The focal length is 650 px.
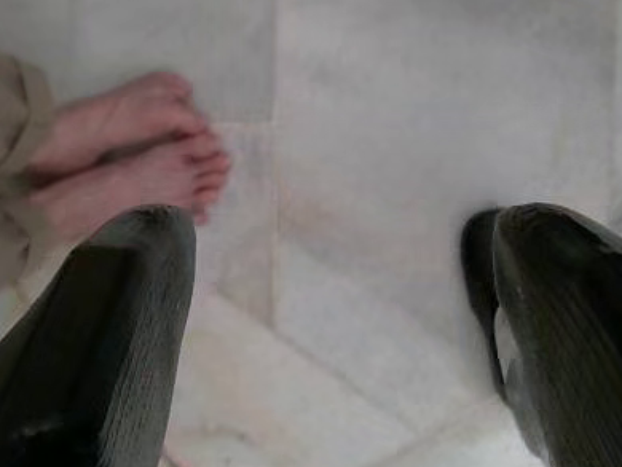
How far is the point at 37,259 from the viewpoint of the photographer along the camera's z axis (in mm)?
604

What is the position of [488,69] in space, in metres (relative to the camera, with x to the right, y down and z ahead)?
(0.173, -0.160, 0.623)

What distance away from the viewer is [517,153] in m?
0.629

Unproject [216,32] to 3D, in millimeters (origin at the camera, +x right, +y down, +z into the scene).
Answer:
(-99, -210, 662)

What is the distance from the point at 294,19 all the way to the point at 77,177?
27.1 centimetres

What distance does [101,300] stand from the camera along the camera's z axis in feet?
0.226

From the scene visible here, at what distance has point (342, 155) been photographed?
0.656 metres

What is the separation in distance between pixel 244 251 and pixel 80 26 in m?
0.307

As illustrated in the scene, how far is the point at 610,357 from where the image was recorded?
69mm

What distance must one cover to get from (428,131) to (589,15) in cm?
18.6

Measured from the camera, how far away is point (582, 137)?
61.9 cm

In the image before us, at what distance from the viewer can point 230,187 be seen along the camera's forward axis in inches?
26.72

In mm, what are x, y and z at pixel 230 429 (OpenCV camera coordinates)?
(-87, 210, 712)

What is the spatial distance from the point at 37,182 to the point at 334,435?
0.400m

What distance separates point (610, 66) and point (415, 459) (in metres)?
0.435

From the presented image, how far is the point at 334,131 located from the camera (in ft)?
2.145

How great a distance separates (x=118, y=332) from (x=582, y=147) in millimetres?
629

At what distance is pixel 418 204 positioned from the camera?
649 mm
